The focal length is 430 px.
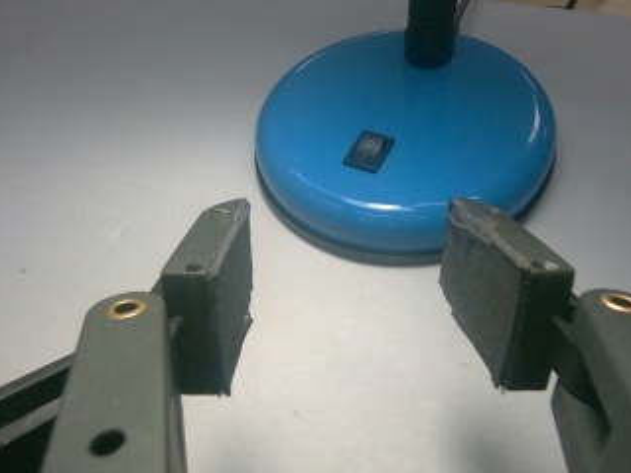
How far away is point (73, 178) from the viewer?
9.24 inches

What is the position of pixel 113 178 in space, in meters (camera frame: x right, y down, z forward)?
(-0.109, -0.031, 0.231)

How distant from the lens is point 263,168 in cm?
19.8

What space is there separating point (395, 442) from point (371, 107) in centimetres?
14.1

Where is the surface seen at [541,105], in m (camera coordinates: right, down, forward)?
(0.100, -0.058, 0.189)

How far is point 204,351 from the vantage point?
0.077 metres

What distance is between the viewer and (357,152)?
0.183 m

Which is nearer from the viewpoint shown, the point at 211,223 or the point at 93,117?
the point at 211,223

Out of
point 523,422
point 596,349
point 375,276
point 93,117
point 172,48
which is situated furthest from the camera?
point 172,48

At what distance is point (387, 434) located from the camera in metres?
0.144

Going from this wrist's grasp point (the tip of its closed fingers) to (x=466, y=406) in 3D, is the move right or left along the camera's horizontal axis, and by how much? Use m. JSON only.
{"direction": "right", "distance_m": 0.042}

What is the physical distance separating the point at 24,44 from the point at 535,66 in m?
0.366

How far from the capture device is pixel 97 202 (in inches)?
8.75

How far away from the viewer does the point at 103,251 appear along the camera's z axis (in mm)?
203

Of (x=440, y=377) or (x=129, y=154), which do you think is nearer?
(x=440, y=377)

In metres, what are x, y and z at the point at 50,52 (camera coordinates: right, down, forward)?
(-0.198, -0.138, 0.319)

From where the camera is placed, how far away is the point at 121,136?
0.251m

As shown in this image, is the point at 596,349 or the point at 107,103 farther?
the point at 107,103

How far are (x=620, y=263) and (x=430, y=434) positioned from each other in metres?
0.103

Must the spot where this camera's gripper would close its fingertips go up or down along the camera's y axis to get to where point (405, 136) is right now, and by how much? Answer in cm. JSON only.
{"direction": "up", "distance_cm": 5.0}

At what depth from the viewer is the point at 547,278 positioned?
0.240ft

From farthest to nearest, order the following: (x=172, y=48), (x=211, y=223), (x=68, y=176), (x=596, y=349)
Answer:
(x=172, y=48) > (x=68, y=176) > (x=211, y=223) > (x=596, y=349)

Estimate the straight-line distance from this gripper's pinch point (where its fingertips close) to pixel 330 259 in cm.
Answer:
7.3

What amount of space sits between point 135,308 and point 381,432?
0.105 metres

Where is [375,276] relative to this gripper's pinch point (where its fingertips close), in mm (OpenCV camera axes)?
(16, 10, 66)

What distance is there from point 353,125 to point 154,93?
0.148 meters

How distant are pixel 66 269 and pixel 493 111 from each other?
0.684 ft
